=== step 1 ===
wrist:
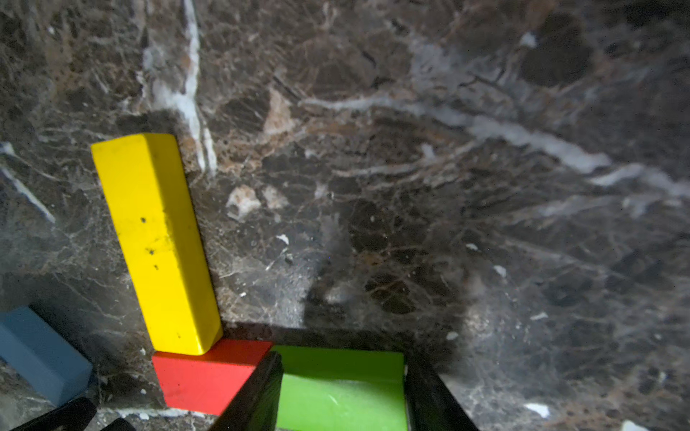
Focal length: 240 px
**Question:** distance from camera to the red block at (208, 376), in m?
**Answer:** about 0.110 meters

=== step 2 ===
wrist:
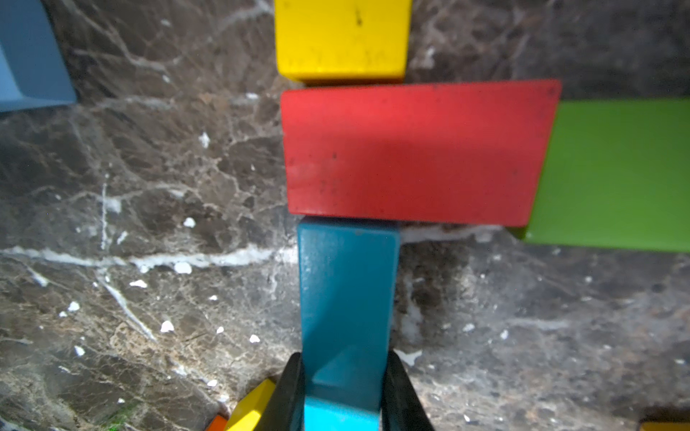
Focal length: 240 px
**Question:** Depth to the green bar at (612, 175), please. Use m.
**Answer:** about 0.051 meters

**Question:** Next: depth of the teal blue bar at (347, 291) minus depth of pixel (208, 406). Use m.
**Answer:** about -0.064 meters

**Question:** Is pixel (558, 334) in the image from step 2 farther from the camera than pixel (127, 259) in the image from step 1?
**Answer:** no

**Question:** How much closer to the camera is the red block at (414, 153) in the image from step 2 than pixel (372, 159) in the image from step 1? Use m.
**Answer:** 0.031 meters

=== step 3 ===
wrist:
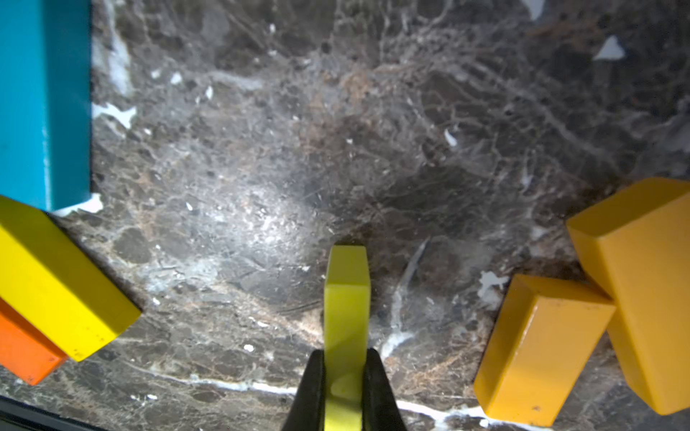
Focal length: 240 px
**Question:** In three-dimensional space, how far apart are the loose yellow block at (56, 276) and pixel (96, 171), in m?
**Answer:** about 0.043 meters

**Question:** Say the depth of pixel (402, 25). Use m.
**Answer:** about 0.075 meters

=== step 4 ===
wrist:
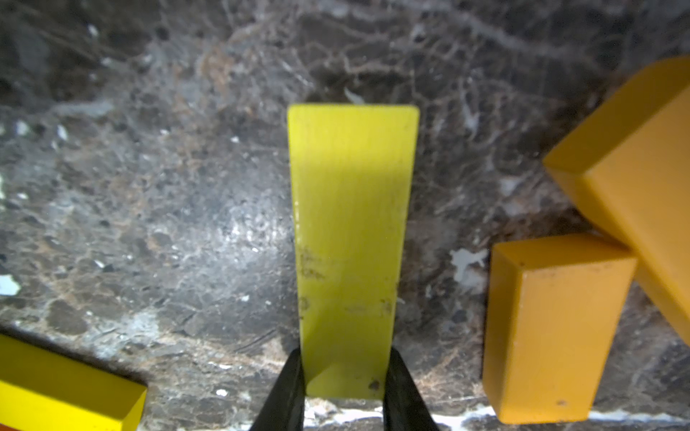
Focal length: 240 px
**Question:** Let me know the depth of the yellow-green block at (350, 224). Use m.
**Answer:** about 0.061 meters

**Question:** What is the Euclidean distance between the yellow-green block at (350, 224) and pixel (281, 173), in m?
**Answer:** about 0.026 meters

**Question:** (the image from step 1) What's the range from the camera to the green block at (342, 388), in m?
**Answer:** about 0.092 meters

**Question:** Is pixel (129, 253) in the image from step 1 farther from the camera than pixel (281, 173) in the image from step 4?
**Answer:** yes

